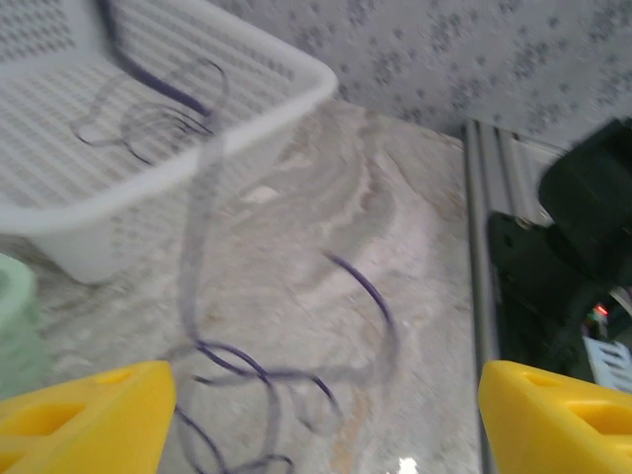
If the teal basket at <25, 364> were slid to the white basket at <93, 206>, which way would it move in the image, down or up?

up

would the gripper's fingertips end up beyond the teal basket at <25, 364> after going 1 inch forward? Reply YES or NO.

NO

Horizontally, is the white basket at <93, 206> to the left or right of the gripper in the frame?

left

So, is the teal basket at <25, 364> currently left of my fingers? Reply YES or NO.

YES

